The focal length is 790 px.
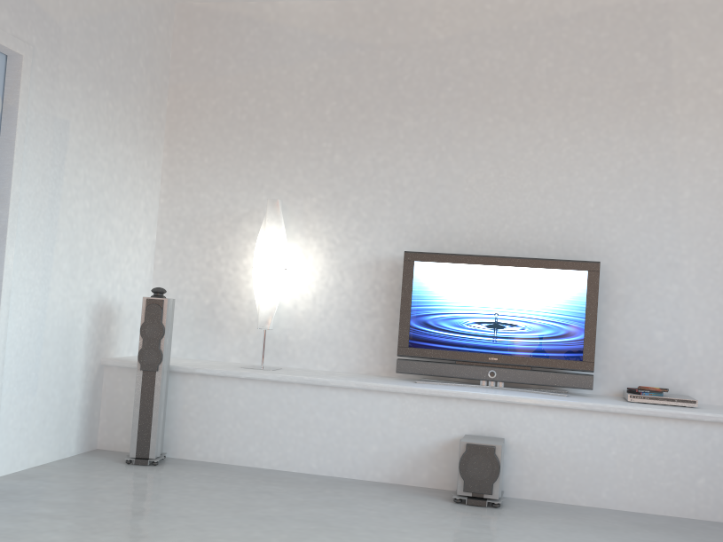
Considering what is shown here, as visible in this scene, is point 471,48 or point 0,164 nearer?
point 0,164

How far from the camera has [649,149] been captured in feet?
18.1

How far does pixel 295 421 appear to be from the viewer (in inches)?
211

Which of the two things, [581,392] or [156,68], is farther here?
[156,68]

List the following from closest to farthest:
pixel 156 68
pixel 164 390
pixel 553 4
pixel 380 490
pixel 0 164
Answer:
pixel 0 164, pixel 380 490, pixel 164 390, pixel 553 4, pixel 156 68

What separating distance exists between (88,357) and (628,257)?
3838 mm

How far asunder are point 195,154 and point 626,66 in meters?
3.34

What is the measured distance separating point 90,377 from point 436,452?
8.07 ft

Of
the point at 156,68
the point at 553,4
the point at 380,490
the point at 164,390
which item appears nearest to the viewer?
the point at 380,490

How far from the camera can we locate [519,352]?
5.39 m

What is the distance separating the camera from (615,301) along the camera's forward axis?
5498 mm

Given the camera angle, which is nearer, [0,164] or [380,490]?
[0,164]

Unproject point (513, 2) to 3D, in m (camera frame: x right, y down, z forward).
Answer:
(1.12, -1.98, 5.79)

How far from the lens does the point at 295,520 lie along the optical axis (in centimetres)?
415

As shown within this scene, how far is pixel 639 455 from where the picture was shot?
4834mm

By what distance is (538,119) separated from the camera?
5697 mm

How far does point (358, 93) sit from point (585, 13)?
5.75 ft

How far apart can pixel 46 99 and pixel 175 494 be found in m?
2.52

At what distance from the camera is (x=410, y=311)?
5.58 metres

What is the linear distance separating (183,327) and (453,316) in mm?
2182

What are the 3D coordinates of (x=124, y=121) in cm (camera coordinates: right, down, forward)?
(-173, -109, 579)

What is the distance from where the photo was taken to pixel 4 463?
4719 millimetres

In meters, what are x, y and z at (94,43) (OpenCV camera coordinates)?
(-1.80, -1.53, 5.37)
